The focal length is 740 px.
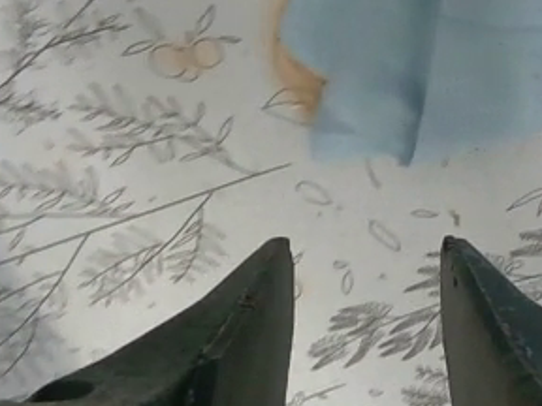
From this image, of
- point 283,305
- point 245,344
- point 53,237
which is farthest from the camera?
point 53,237

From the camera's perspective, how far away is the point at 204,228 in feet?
0.73

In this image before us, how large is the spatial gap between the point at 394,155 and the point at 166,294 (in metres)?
0.08

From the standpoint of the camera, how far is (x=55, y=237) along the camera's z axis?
229 mm

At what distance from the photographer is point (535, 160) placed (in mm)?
202

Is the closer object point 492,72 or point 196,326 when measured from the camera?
point 196,326

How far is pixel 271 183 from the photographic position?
0.21m

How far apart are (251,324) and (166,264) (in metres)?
0.13

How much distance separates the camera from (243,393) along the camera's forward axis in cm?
9.8

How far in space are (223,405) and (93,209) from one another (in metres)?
0.15

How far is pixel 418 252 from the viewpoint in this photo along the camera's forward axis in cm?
21.9

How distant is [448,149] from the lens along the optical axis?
203mm

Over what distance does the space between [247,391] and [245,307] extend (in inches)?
0.49

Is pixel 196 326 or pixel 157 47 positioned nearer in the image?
pixel 196 326

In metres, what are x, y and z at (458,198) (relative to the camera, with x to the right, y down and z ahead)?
(0.054, -0.001, 0.210)

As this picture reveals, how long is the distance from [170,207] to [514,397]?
0.16 meters

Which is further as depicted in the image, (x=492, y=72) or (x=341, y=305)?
(x=341, y=305)

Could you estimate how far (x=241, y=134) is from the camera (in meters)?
0.21

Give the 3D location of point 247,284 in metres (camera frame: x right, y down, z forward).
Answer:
(-0.003, 0.013, 0.117)

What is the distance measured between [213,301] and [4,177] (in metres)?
0.13

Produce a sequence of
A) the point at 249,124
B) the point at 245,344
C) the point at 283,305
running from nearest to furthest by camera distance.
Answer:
the point at 245,344
the point at 283,305
the point at 249,124

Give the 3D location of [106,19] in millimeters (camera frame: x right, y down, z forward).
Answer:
(-43, -48, 198)

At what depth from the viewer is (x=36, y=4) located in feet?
0.65
